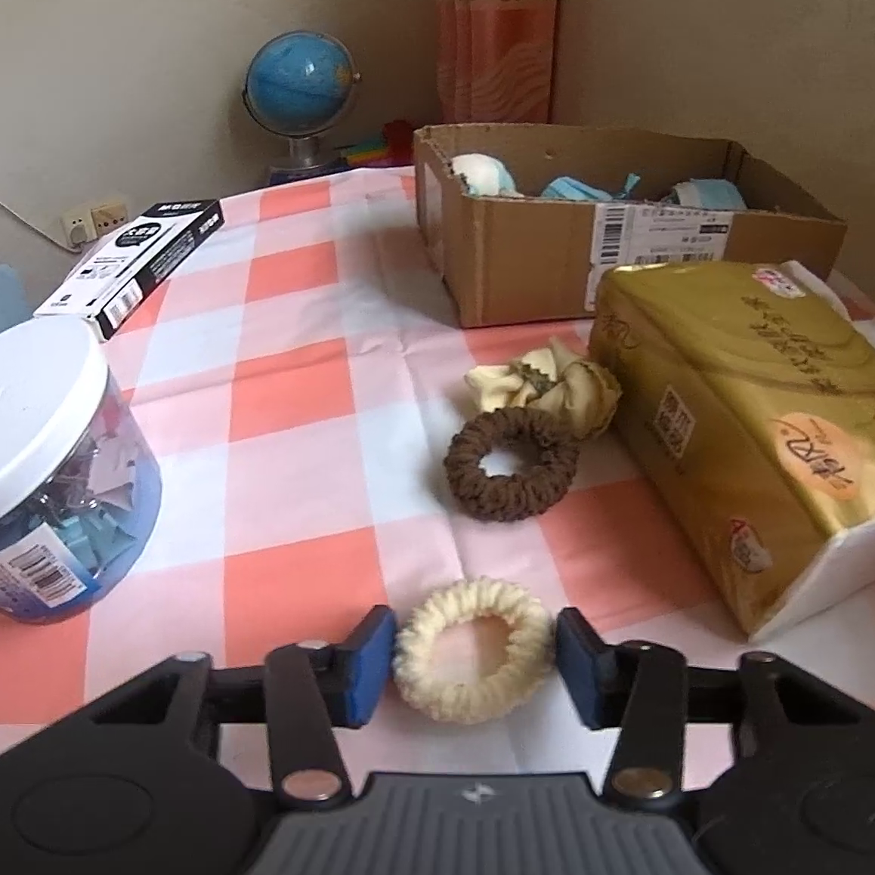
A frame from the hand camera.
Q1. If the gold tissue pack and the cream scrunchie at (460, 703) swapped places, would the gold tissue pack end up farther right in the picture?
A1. no

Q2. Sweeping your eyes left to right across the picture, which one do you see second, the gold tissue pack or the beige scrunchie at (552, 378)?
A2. the gold tissue pack

